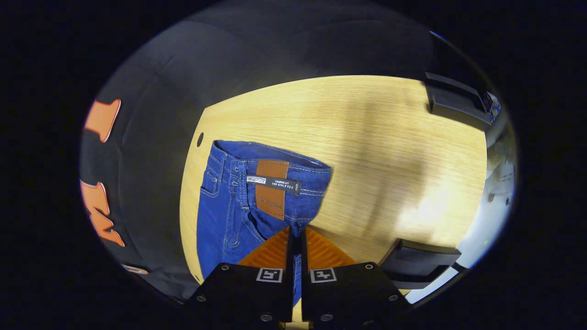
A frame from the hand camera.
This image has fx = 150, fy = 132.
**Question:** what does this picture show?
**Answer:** a wide, round camera view shows a black and orange gripper reaching over a pair of blue jeans on a light wooden table, with dark surroundings and orange lettering off to the left.

**Question:** Give me the difference in range between point (x=243, y=92) and the waist located at (x=275, y=172), the first being farther.
**Answer:** 0.403 m

**Question:** Is point (x=414, y=204) nearer to the camera than the jeans located at (x=238, y=201), or the other way round?
**Answer:** point (x=414, y=204)

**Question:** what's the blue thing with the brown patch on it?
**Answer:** it's a pair of folded denim jeans.

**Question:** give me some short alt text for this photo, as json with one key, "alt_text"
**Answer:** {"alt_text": "fisheye view of a gripper over blue jeans on a light wooden table"}

